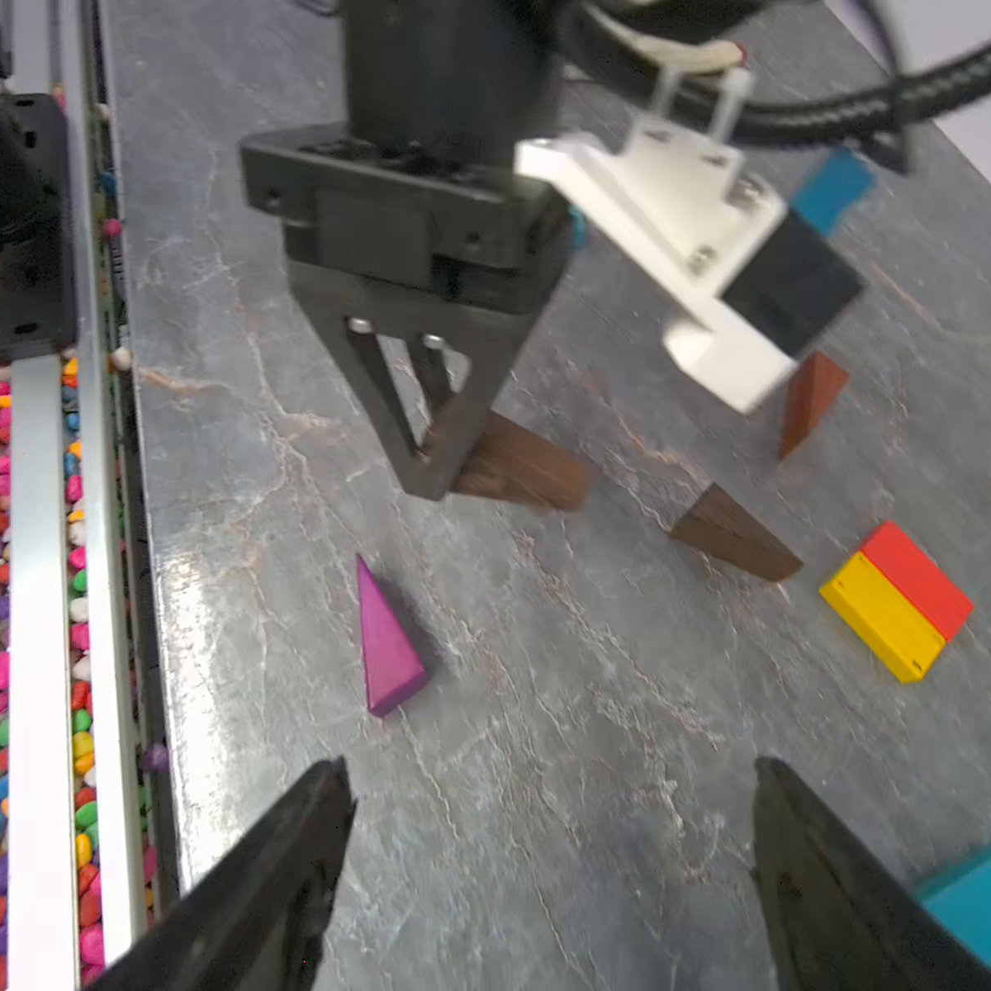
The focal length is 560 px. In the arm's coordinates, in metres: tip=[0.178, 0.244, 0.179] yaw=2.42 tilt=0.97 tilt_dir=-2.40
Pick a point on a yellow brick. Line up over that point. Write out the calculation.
Yellow brick: pixel (878, 626)
Spot straight below the gripper: (478, 809)
Gap right in the picture ≈ 0.201 m
Gap up in the picture ≈ 0.080 m
Picture right, in the arm's axes = (cos(yaw), sin(yaw)) = (cos(2.42), sin(2.42)) = (-0.751, 0.661)
Picture up, in the arm's axes = (-sin(yaw), cos(yaw)) = (-0.661, -0.751)
Move = gap right * picture right + gap up * picture up = 0.201 * (-0.751, 0.661) + 0.080 * (-0.661, -0.751) = (-0.204, 0.073) m
New position = tip + move = (0.178, 0.244) + (-0.204, 0.073) = (-0.026, 0.317) m
Distance to move = sqrt((-0.204)^2 + 0.073^2) = 0.217 m
Lined up already (within 0.02 m)? 0.217 >= 0.02, so no
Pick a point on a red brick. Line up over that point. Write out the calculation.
Red brick: pixel (917, 579)
Spot straight below the gripper: (478, 809)
Gap right in the picture ≈ 0.233 m
Gap up in the picture ≈ 0.106 m
Picture right, in the arm's axes = (cos(yaw), sin(yaw)) = (cos(2.42), sin(2.42)) = (-0.751, 0.661)
Picture up, in the arm's axes = (-sin(yaw), cos(yaw)) = (-0.661, -0.751)
Move = gap right * picture right + gap up * picture up = 0.233 * (-0.751, 0.661) + 0.106 * (-0.661, -0.751) = (-0.245, 0.074) m
New position = tip + move = (0.178, 0.244) + (-0.245, 0.074) = (-0.067, 0.318) m
Distance to move = sqrt((-0.245)^2 + 0.074^2) = 0.256 m
Lined up already (within 0.02 m)? 0.256 >= 0.02, so no
